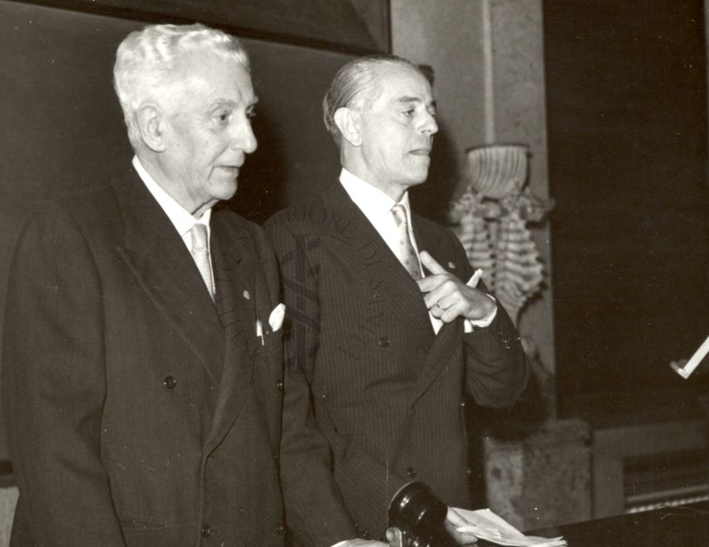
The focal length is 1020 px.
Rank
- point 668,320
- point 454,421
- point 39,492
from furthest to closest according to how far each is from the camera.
point 668,320, point 454,421, point 39,492

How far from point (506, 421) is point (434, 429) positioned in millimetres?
2393

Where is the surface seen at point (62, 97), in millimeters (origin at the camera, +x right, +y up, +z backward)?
(-939, 566, -3264)

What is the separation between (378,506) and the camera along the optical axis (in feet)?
6.98

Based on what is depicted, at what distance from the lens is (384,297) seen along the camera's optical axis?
2252 mm

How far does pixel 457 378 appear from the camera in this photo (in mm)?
2307

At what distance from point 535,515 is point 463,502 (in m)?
2.24

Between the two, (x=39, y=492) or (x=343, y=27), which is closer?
(x=39, y=492)

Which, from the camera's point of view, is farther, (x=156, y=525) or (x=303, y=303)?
(x=303, y=303)

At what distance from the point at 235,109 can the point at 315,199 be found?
0.50 meters

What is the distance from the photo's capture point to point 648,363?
527cm

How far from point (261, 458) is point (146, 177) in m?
0.57

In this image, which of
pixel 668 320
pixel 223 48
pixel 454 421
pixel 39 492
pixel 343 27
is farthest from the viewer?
pixel 668 320

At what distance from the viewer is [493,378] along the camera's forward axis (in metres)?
2.40

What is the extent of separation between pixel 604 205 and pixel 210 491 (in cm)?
369

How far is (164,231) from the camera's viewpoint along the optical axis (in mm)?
1847

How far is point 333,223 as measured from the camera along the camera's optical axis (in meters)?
2.30

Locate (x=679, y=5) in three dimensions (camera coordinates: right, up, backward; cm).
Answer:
(171, 141, -551)

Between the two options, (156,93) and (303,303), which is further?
(303,303)

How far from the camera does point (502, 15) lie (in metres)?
4.64

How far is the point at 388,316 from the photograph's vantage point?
88.2 inches

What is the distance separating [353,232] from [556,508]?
262 centimetres

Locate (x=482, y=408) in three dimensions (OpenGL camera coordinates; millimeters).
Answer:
(558, -588, -4504)
